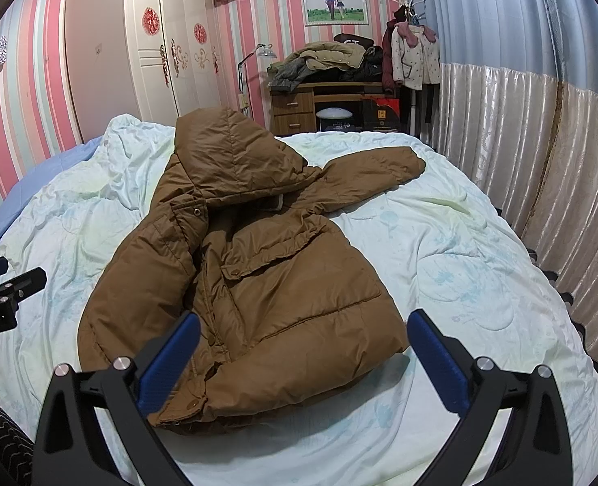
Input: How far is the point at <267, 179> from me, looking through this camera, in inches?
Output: 19.6 inches
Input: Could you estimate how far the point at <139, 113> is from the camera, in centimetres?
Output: 110.9 centimetres
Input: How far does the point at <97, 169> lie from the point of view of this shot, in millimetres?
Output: 736 millimetres
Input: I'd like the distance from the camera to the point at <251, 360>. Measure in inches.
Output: 8.4 inches
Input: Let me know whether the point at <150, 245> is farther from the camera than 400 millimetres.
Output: no
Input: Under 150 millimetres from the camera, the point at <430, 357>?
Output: yes
